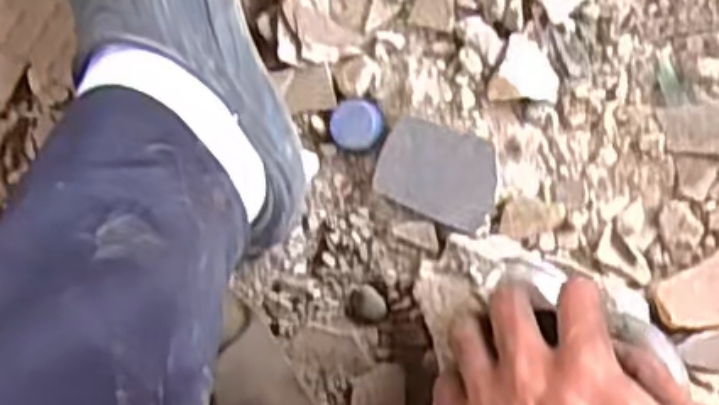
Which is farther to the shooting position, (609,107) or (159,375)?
(609,107)

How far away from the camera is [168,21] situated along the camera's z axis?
55.0cm

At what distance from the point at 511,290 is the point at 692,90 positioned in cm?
22.3

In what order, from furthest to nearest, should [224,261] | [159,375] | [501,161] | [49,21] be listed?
1. [49,21]
2. [501,161]
3. [224,261]
4. [159,375]

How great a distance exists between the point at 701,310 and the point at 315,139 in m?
0.258

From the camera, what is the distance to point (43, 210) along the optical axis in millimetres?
456

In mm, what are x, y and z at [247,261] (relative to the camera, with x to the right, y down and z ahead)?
(-72, 38, 631)

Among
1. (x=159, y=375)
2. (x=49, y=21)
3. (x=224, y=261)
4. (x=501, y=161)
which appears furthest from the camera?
(x=49, y=21)

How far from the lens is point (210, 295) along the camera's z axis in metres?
0.517

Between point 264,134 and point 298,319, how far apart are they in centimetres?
12.1

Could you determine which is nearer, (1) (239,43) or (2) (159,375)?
(2) (159,375)

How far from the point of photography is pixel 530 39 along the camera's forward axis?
600 millimetres

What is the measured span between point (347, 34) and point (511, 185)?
0.143m

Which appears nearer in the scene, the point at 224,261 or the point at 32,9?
the point at 224,261

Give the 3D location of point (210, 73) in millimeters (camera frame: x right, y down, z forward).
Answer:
(-85, -73, 565)

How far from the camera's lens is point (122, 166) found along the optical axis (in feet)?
1.642

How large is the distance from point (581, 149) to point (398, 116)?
115mm

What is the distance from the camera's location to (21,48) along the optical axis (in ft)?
2.171

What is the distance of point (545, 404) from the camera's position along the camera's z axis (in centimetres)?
40.5

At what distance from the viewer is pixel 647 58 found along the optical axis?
0.599 metres

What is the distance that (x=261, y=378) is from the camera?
23.40 inches

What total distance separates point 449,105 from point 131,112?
0.194m

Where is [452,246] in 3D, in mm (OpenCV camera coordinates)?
(56, 26, 586)
